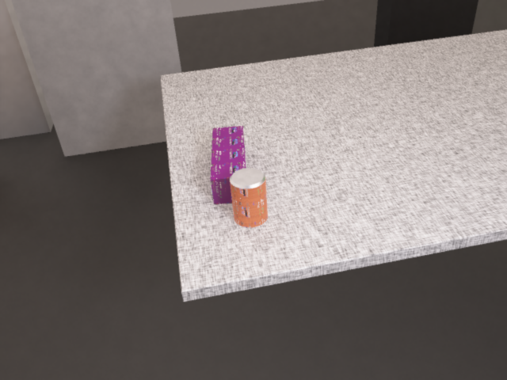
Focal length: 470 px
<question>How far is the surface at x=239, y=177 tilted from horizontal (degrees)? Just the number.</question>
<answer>0</answer>
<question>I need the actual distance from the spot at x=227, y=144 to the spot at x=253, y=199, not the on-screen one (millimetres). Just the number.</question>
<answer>254</answer>
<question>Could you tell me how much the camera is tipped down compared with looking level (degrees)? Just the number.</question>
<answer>35</answer>
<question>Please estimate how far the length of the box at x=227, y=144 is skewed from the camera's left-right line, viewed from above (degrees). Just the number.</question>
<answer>87</answer>
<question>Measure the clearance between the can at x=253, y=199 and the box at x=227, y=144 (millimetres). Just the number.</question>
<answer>24</answer>
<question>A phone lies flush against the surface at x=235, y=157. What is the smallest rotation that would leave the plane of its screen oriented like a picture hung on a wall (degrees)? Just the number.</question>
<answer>90</answer>
